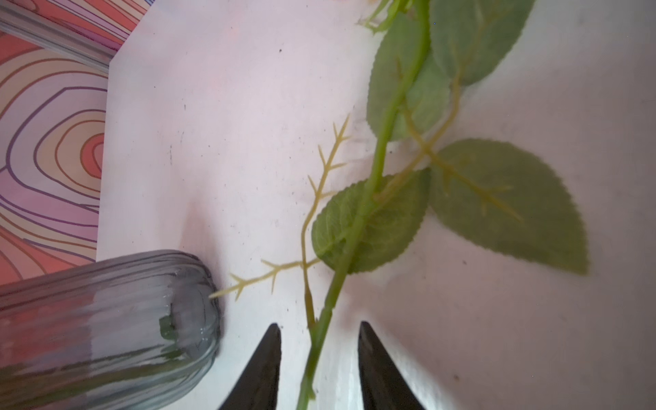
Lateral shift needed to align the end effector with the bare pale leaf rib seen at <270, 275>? Left: 0.026 metres
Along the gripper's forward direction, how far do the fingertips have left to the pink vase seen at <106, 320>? 0.024 metres
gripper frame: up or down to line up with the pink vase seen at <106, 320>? Down
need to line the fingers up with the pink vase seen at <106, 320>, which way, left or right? Left
